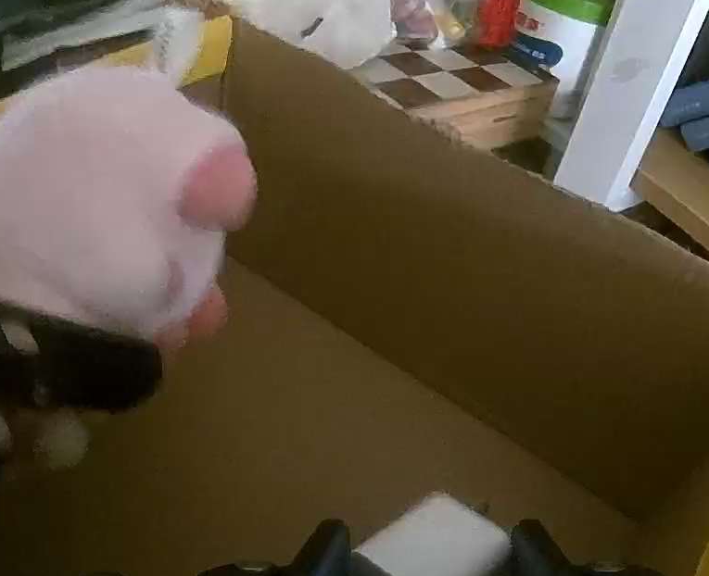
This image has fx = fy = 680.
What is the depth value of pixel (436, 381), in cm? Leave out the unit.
27.9
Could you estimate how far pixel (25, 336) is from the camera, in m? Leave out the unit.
0.114
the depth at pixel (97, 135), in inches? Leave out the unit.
5.3
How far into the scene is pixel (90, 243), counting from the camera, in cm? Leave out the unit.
13.7
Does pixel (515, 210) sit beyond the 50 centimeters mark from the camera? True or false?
false
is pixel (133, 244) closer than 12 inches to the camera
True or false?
true
